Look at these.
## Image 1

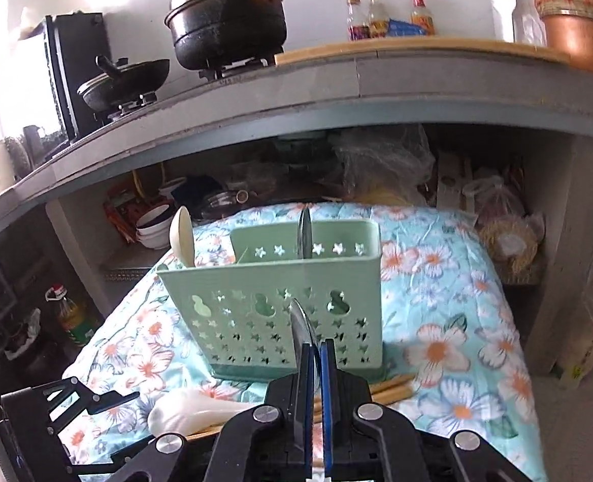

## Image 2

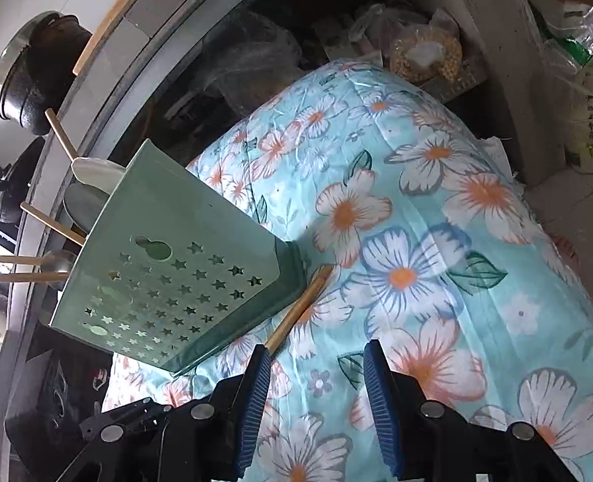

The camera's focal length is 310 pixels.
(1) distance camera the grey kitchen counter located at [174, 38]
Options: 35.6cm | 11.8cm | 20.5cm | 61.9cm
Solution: 35.6cm
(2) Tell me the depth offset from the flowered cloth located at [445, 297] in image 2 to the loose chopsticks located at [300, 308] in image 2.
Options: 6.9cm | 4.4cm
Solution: 6.9cm
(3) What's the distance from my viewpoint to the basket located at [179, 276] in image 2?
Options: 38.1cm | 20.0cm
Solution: 20.0cm
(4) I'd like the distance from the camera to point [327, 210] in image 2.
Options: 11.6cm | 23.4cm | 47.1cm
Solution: 23.4cm
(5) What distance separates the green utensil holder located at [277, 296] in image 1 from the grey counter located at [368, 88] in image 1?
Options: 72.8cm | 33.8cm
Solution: 33.8cm
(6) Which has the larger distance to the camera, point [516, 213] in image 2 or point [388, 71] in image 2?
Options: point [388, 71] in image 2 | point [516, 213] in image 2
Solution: point [388, 71] in image 2
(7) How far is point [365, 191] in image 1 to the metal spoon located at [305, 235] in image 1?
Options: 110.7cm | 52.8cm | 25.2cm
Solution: 52.8cm
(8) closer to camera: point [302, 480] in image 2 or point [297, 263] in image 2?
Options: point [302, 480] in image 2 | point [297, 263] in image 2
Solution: point [302, 480] in image 2
